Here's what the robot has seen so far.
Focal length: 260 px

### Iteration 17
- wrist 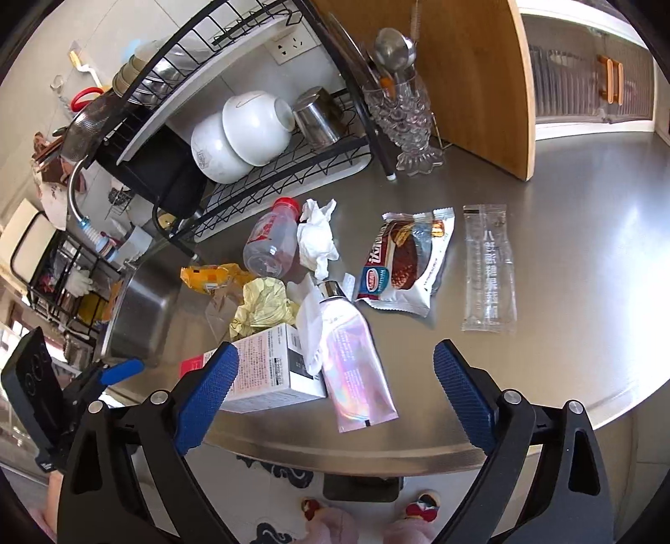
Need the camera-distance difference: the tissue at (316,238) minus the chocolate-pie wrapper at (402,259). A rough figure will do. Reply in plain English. Relative to the camera, the tissue at (316,238) is deeper than the chocolate-pie wrapper at (402,259) by 3 inches.
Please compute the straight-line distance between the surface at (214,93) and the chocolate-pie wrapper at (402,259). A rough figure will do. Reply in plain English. The chocolate-pie wrapper at (402,259) lies at a distance from the surface at (214,93) of about 21 inches.
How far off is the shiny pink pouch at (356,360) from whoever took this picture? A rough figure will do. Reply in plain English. The shiny pink pouch at (356,360) is at a depth of 8 inches.

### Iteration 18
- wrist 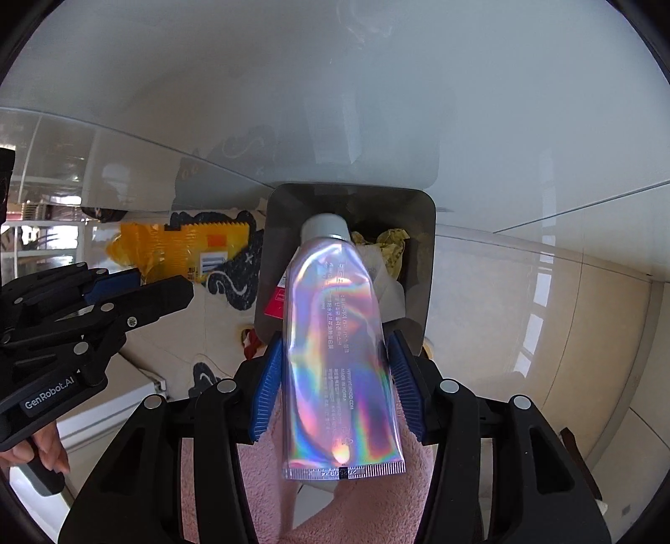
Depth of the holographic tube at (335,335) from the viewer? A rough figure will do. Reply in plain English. By my estimate, the holographic tube at (335,335) is 4 inches from the camera.
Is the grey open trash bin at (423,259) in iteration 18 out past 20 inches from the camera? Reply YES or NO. NO

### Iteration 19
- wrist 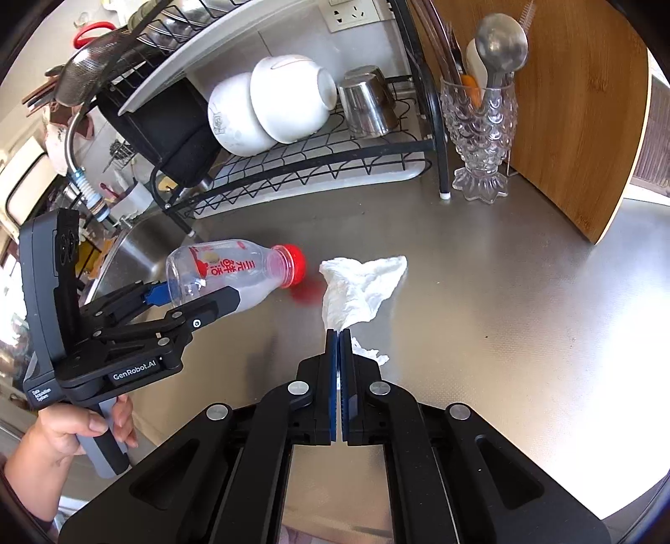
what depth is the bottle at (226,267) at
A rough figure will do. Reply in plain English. In this image, the depth of the bottle at (226,267) is roughly 7 inches.

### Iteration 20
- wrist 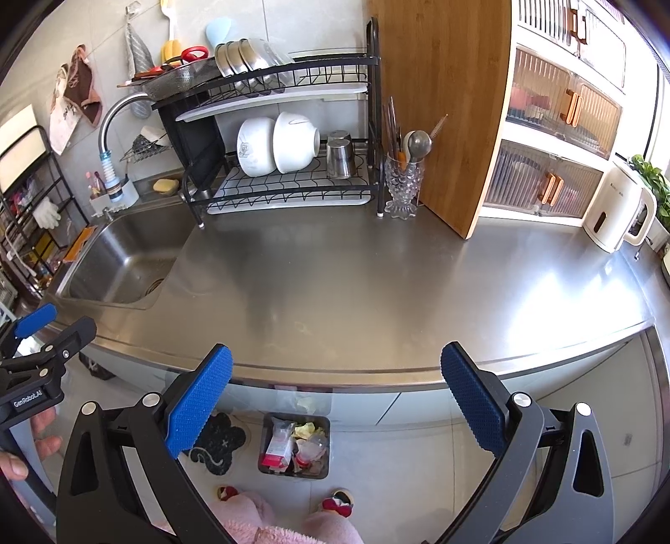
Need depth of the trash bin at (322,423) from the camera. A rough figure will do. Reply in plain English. The trash bin at (322,423) sits 26 inches from the camera.
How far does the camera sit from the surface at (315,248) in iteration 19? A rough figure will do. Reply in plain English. In camera coordinates, the surface at (315,248) in iteration 19 has a depth of 11 inches.
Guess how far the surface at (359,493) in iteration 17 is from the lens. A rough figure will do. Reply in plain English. Seen from the camera, the surface at (359,493) in iteration 17 lies at a depth of 20 inches.
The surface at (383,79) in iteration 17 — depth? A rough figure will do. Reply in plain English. The range from the camera to the surface at (383,79) in iteration 17 is 9 inches.
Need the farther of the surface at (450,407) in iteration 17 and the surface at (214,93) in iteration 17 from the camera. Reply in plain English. Comparing how far the surface at (450,407) in iteration 17 and the surface at (214,93) in iteration 17 are from the camera, the farther is the surface at (214,93) in iteration 17.
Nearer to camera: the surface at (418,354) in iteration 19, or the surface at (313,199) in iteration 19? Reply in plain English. From the camera's viewpoint, the closer of the surface at (418,354) in iteration 19 and the surface at (313,199) in iteration 19 is the surface at (418,354) in iteration 19.
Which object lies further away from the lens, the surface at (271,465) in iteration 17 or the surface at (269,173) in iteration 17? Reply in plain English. Checking the surface at (271,465) in iteration 17 against the surface at (269,173) in iteration 17, the farther from the camera turns out to be the surface at (271,465) in iteration 17.
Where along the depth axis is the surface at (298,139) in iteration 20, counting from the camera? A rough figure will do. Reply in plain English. The surface at (298,139) in iteration 20 sits 19 inches from the camera.
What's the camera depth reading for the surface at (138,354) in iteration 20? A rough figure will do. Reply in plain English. The camera is separated from the surface at (138,354) in iteration 20 by 13 inches.
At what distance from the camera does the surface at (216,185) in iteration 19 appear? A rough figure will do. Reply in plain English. Relative to the camera, the surface at (216,185) in iteration 19 sits at a depth of 15 inches.
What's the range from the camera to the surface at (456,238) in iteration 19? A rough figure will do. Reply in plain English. The z-distance from the camera to the surface at (456,238) in iteration 19 is 9 inches.
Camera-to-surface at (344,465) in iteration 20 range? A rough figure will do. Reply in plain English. The camera's distance to the surface at (344,465) in iteration 20 comes out to 33 inches.
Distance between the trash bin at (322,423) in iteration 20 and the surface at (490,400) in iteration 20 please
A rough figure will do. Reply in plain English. The distance separating the trash bin at (322,423) in iteration 20 and the surface at (490,400) in iteration 20 is roughly 28 inches.
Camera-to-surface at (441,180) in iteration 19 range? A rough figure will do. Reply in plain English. The estimated depth of the surface at (441,180) in iteration 19 from the camera is 9 inches.
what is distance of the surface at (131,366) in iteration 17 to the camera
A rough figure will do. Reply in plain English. The camera's distance to the surface at (131,366) in iteration 17 comes out to 8 inches.
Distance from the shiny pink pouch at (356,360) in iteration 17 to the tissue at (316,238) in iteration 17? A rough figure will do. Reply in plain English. The actual distance between the tissue at (316,238) in iteration 17 and the shiny pink pouch at (356,360) in iteration 17 is close to 6 inches.
